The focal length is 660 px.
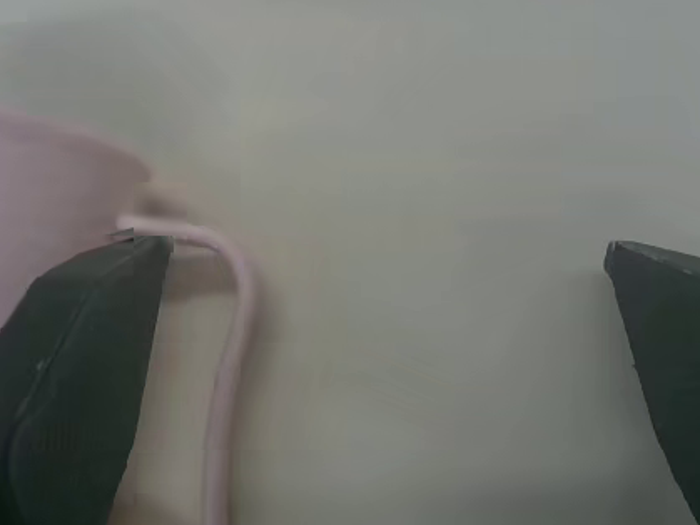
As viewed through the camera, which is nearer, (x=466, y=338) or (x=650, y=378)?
(x=650, y=378)

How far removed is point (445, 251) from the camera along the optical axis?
12.1 centimetres

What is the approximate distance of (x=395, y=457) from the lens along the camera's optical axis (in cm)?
11.2

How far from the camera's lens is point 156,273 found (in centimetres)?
9.4

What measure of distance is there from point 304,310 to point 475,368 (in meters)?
0.03

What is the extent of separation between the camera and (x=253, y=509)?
0.11 meters

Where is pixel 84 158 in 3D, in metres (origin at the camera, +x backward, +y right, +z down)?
(-0.111, -0.045, -0.018)

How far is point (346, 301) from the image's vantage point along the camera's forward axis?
0.12 meters

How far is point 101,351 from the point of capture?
0.07m

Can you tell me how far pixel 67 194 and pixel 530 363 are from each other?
3.21 inches

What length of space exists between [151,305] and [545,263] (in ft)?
0.21

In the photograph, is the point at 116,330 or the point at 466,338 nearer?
the point at 116,330

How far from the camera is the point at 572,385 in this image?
0.345 ft

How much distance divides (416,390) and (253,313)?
3.4 cm

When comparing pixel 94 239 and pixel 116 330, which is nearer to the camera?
pixel 116 330

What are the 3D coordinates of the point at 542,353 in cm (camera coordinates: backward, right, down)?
(-10.9, 3.1, 1.5)

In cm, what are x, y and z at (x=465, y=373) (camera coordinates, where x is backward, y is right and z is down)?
(-11.3, 1.9, 1.9)

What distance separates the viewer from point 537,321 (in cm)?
11.1

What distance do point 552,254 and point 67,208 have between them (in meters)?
0.08

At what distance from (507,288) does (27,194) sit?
0.08 m

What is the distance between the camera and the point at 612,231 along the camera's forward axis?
11.0 cm
